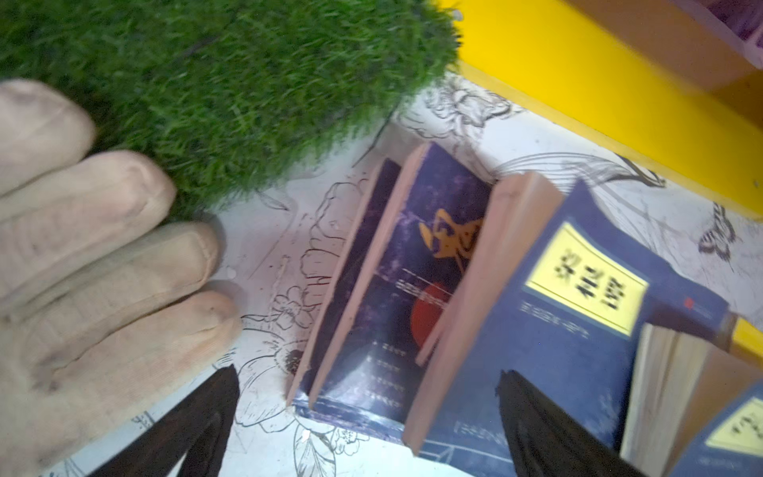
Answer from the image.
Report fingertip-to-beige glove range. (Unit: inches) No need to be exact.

5

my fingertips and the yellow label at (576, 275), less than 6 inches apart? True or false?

true

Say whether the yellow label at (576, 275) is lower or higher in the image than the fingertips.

higher

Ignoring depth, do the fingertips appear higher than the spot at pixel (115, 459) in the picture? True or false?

true

